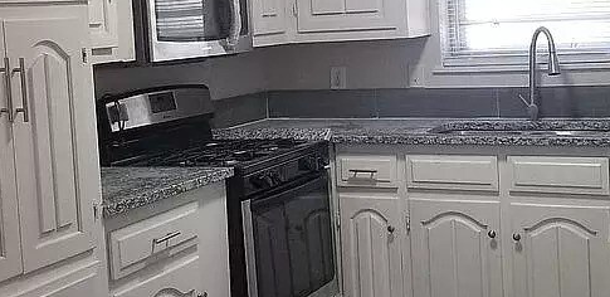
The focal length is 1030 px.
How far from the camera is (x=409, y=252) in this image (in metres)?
4.31

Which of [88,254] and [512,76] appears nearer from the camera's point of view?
[88,254]

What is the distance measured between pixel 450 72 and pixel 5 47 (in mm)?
2614

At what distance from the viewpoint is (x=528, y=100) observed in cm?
455

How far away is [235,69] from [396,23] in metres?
0.83

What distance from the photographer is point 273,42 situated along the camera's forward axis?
14.9 ft

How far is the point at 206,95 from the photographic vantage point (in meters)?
4.41

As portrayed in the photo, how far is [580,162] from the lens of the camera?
3942mm

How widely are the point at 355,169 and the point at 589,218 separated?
0.96m

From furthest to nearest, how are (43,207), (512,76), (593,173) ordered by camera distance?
(512,76), (593,173), (43,207)

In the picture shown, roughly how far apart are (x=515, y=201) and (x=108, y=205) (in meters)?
1.77

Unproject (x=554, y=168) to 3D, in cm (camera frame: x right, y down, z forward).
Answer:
(96, 7, 399)

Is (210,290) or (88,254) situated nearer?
(88,254)

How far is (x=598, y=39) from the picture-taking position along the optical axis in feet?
14.7

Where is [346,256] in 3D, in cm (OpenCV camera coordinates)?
(18, 45, 441)

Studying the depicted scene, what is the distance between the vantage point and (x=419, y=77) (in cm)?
482

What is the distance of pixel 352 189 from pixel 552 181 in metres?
0.84

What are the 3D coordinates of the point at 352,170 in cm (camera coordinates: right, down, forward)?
(20, 9, 433)

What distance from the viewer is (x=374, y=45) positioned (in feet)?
16.0

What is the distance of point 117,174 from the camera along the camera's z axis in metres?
3.53

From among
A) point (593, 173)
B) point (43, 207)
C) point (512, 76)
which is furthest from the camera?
point (512, 76)

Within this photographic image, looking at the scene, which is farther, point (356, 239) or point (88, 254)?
point (356, 239)

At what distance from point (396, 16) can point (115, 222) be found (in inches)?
74.8
